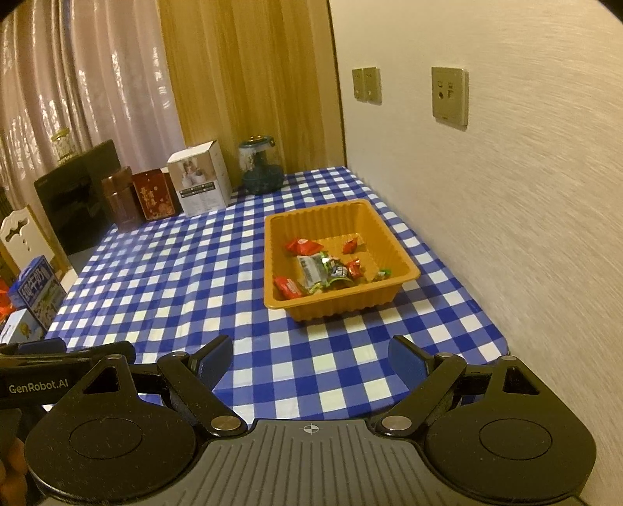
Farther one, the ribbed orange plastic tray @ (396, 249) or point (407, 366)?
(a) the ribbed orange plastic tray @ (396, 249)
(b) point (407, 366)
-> (a) the ribbed orange plastic tray @ (396, 249)
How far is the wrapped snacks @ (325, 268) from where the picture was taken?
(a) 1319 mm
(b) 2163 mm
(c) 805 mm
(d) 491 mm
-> (d) 491 mm
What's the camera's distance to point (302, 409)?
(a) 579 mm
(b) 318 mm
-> (b) 318 mm
